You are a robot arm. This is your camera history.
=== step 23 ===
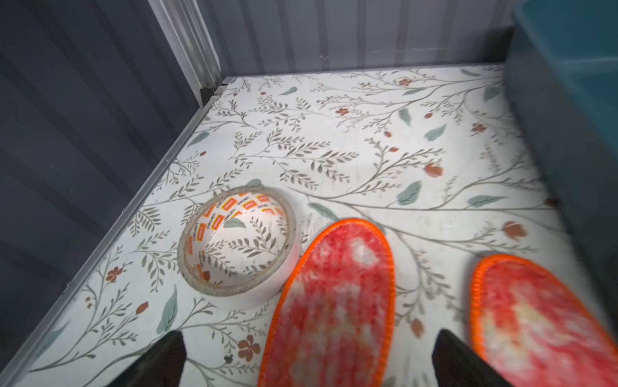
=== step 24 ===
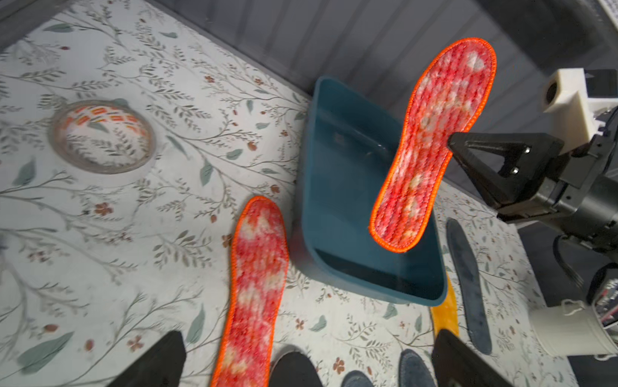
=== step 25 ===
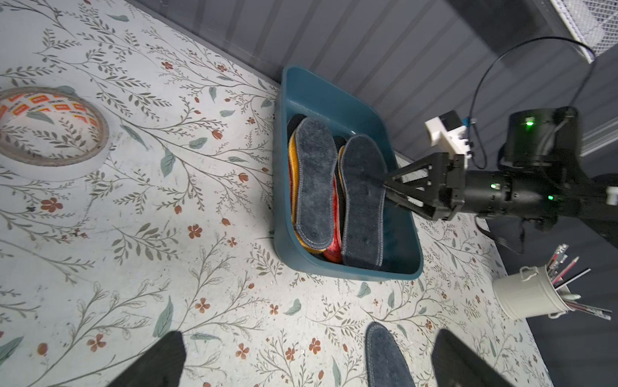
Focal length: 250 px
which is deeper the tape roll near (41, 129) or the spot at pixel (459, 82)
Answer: the spot at pixel (459, 82)
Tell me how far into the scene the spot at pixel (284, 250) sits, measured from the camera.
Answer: roughly 30.5 cm
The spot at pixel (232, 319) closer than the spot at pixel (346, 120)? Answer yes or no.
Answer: yes
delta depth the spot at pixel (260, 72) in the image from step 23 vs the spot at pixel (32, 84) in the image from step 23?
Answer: roughly 19.1 cm
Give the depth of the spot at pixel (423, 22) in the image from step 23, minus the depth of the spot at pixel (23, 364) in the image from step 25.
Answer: 16.3 cm
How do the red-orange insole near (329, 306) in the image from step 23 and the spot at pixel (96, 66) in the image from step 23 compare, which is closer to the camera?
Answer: the red-orange insole near (329, 306) in the image from step 23
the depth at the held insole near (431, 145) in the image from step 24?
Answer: roughly 26.6 cm
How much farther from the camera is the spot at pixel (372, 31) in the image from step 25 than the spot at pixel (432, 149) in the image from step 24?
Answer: 21.5 cm
